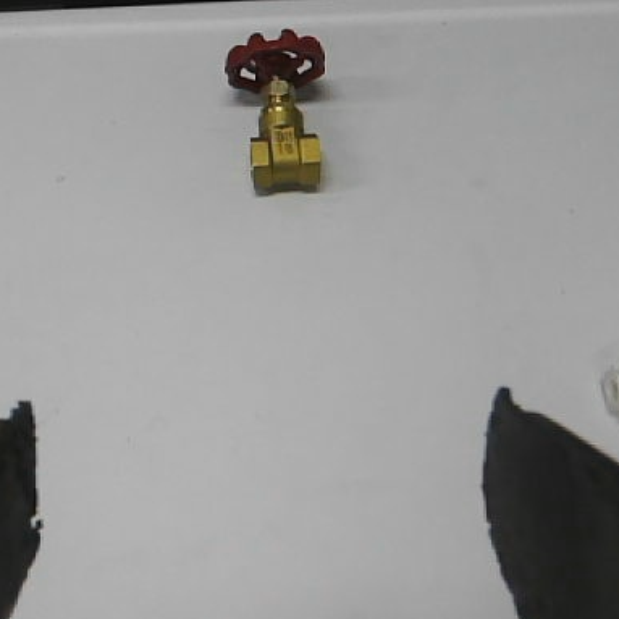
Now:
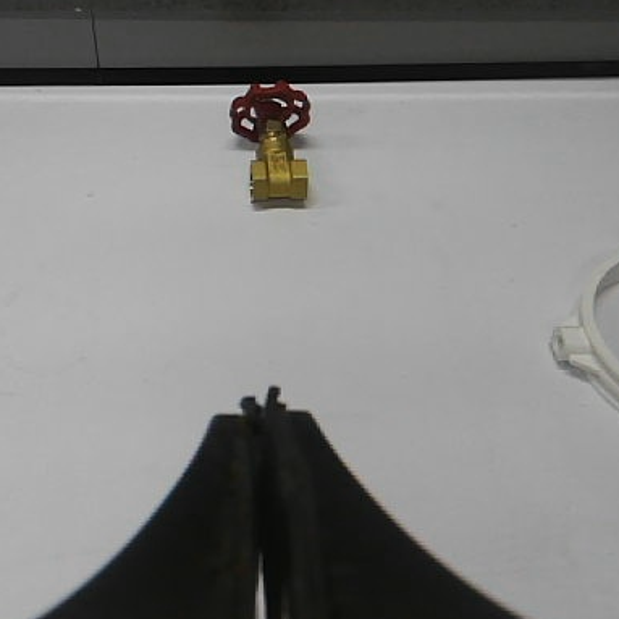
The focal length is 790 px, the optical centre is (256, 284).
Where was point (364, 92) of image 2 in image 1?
[395, 10]
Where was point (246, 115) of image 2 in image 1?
[246, 66]
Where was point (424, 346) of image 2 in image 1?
[452, 390]
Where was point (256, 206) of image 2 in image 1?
[259, 192]
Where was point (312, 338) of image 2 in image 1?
[322, 379]
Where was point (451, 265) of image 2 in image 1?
[490, 273]
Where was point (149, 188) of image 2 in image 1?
[131, 165]
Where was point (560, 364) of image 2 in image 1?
[611, 412]
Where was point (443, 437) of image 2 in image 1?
[469, 515]
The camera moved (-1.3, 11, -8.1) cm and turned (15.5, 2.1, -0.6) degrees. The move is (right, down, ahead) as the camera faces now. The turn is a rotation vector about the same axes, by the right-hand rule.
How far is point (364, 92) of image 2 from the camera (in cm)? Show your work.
Match in image 1: (395, 10)
Lens distortion: small
With the camera's turn undone = (395, 10) rotated by (-15.5, -2.1, 0.6) degrees = (360, 236)
Parallax in y = 236 - 92 = 144 px
Pixels from centre = 236 - 284 = -48 px
Depth = (focal length * move down - pixels from centre * move ahead) / parallax = (790 * 11 - (-48) * (-8.1)) / 144 = (8690 - 388.8) / 144 = 8301.2 / 144 = 57.6 cm
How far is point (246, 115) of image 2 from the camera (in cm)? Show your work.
Match in image 1: (246, 66)
Lens distortion: small
With the camera's turn undone = (246, 66) rotated by (-15.5, -2.1, 0.6) degrees = (219, 285)
Parallax in y = 285 - 115 = 170 px
Pixels from centre = 285 - 284 = 1 px
Depth = (focal length * move down - pixels from centre * move ahead) / parallax = (790 * 11 - 1 * (-8.1)) / 170 = (8690 - (-8.1)) / 170 = 8698.1 / 170 = 51.2 cm
